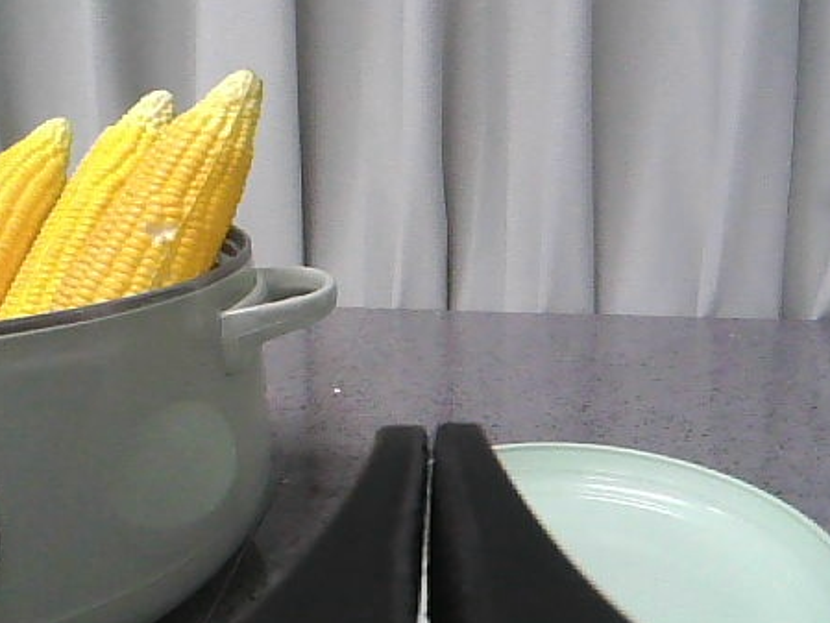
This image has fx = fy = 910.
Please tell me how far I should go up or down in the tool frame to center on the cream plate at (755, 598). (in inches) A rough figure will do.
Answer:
You'd move 7 in down.
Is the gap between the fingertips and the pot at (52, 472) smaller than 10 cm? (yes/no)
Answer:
no
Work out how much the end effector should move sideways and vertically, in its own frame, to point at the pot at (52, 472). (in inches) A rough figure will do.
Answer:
The gripper should go 5 in left and 4 in down.
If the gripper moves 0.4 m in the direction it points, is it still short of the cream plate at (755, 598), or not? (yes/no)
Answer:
no
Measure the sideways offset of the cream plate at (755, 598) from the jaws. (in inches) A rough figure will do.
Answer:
That's 5 in right.
